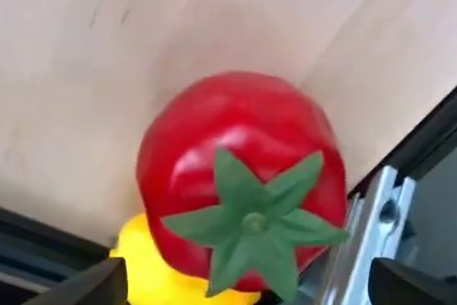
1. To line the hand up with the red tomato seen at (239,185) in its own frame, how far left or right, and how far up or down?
You'd move 0.2 in to the left and 0.9 in up.
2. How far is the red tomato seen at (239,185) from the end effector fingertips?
Distance is 1.0 in.
